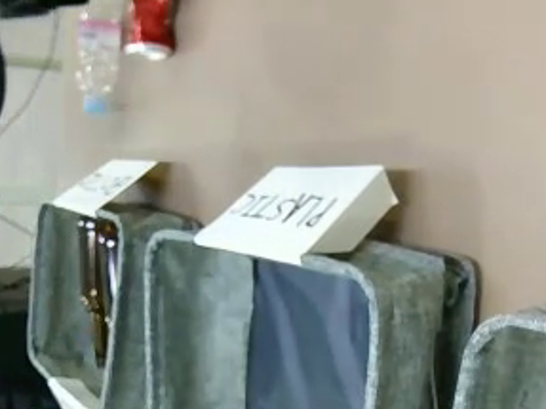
Q1. Point (240, 132) — depth? Tell me briefly.
A1. 673 millimetres, roughly.

Q2. Please compute the straight-line distance between point (518, 394) and point (202, 347). Tell me briefly.
A2. Around 345 millimetres.

Q3. Please identify which of point (21, 73) and point (474, 303) is nearest the camera. Tell me briefly.
A3. That's point (474, 303).

Q4. How far away does point (202, 347) sit from the point where this was shot? Tell me briefly.
A4. Close to 645 millimetres.

Q5. Is point (107, 80) in excess of 500 millimetres from the lens?
A5. yes

Q6. Which is nearest the camera out of point (185, 109) and point (518, 394)? Tell me briefly.
A6. The closer one is point (518, 394).

Q7. Estimate, in the real 3D scene, the distance from point (21, 73) to point (474, 303). Tell me briefly.
A7. Estimated: 2584 millimetres.

